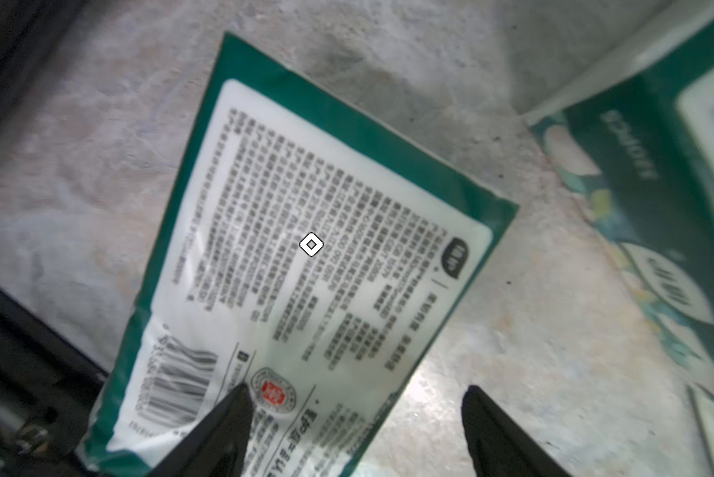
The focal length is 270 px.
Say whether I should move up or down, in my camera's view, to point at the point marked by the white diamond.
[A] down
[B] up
[B] up
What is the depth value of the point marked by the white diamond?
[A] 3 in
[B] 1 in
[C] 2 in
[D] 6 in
[A] 3 in
